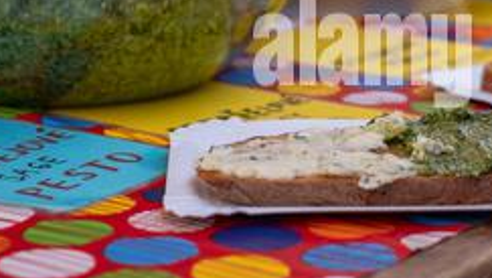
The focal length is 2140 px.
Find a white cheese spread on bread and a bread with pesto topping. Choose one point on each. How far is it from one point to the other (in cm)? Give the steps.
White cheese spread on bread: at (314, 157), depth ≈ 77.3 cm
Bread with pesto topping: at (422, 163), depth ≈ 76.3 cm
Gap in the image plane ≈ 3.8 cm
Depth gap = 77.3 − 76.3 = 1.0 cm
Total distance = √(gap in the image plane² + depth gap²) = √(3.8² + 1.0²) = 3.9 cm
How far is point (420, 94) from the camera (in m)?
0.96
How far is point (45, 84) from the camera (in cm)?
91.3
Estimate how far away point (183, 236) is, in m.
0.74
